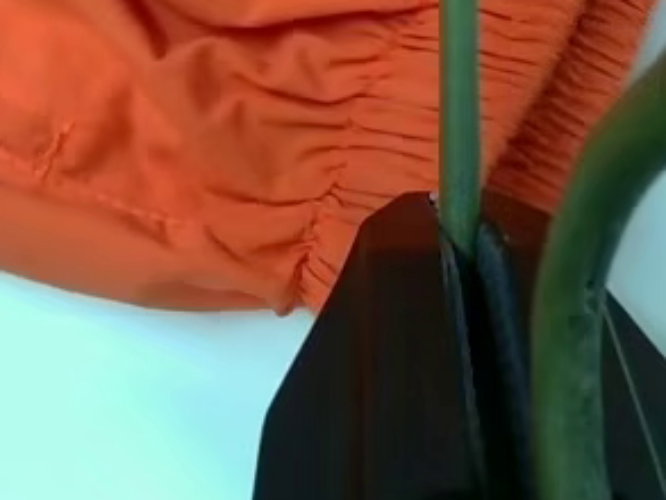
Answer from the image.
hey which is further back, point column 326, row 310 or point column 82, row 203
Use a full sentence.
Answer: Of point column 326, row 310 and point column 82, row 203, the camera is farther from point column 82, row 203.
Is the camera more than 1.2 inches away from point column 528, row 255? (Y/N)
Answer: Y
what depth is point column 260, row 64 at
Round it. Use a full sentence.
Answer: The depth at point column 260, row 64 is 5 inches.
